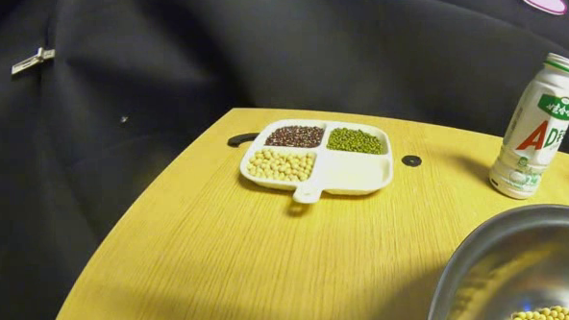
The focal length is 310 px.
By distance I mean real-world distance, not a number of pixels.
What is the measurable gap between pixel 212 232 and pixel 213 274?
4.9cm

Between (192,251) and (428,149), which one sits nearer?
(192,251)

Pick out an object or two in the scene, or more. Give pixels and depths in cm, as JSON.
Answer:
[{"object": "wooden table", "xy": [215, 266], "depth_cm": 21.5}]

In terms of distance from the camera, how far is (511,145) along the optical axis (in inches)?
10.92

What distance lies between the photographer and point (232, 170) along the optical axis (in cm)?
34.1

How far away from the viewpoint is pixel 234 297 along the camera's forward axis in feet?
0.619

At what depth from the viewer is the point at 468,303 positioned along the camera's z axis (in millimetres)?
135

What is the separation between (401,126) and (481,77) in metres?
0.225

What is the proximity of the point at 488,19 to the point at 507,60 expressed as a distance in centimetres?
10.3

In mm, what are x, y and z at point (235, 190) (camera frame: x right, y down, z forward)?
(-50, 32, 305)

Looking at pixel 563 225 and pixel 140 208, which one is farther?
pixel 140 208

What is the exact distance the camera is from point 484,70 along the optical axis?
19.22 inches

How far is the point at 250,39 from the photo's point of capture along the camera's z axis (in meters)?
0.496

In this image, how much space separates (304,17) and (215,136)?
269 mm

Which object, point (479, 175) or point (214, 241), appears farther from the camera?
point (479, 175)

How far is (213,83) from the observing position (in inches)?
20.89

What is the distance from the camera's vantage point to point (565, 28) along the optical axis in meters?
0.394

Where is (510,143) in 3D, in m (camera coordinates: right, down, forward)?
(0.246, -0.036, 0.279)
